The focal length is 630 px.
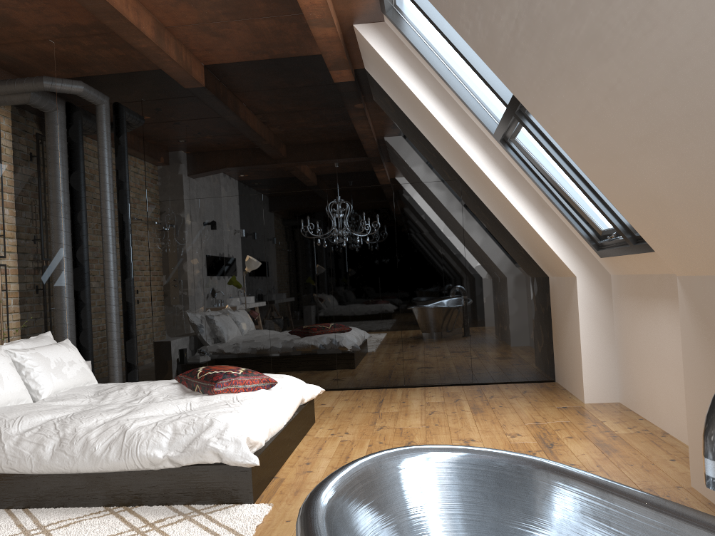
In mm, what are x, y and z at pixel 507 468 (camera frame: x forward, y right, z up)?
(1632, 387, -518)

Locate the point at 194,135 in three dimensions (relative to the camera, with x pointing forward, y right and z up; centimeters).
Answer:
(648, -167, 135)

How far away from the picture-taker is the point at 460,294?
6172mm

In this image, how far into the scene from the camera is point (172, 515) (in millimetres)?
2963

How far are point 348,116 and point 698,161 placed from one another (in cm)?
457

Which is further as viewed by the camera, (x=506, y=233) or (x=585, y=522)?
(x=506, y=233)

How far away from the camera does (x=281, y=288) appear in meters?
6.35

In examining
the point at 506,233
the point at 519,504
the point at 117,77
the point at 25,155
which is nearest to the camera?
the point at 519,504

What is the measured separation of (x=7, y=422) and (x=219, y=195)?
3.43m

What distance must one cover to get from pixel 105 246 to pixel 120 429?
346cm

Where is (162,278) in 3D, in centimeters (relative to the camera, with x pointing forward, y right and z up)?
(648, -199, -11)

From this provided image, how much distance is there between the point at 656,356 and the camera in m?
4.09

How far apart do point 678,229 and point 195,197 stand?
4.91 m

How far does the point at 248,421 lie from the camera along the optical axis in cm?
340

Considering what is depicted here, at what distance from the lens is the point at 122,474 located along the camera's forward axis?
315 cm

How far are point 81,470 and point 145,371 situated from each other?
3.44m

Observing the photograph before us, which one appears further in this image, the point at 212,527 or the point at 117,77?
the point at 117,77

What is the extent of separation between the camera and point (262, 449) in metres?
3.35

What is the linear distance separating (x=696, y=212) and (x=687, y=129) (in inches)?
19.3

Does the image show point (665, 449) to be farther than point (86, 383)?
No

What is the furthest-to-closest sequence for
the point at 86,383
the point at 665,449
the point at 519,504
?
the point at 86,383
the point at 665,449
the point at 519,504

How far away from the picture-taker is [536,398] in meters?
5.30

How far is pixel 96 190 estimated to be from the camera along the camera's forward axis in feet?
21.6
